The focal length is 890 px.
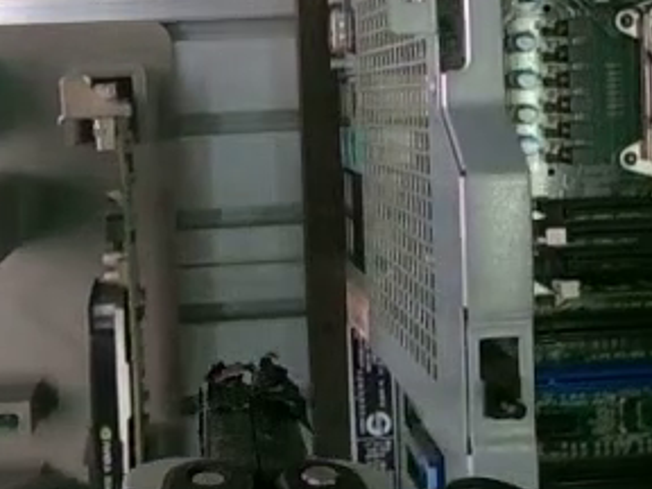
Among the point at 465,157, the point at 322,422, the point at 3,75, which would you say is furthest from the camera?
the point at 322,422

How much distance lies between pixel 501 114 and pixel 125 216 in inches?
5.02

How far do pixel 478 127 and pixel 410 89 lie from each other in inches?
1.50

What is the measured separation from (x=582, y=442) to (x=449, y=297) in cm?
19.3

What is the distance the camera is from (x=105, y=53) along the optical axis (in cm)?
35.3

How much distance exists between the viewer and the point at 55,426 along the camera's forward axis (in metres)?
0.374

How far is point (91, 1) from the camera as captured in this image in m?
0.354

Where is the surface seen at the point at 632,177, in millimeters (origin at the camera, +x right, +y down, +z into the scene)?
(124, -28, 381)

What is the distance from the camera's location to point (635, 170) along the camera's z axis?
38.1cm

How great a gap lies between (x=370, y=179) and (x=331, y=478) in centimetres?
20.5

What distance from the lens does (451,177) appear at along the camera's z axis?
0.221 metres

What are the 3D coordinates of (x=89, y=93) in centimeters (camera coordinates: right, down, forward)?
(-6.5, -4.1, 23.8)

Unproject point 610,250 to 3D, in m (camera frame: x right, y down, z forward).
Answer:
(0.114, 0.001, 0.382)

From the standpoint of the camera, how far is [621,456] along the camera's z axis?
15.75 inches

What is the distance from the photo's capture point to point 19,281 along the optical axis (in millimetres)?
363

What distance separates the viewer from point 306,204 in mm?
365

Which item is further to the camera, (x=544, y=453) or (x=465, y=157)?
(x=544, y=453)

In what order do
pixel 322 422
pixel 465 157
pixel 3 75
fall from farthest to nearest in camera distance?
1. pixel 322 422
2. pixel 3 75
3. pixel 465 157

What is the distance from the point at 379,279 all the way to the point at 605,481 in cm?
15.5

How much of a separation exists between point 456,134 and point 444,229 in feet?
0.083

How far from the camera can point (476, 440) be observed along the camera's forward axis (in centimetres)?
22.6

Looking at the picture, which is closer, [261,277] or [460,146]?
[460,146]
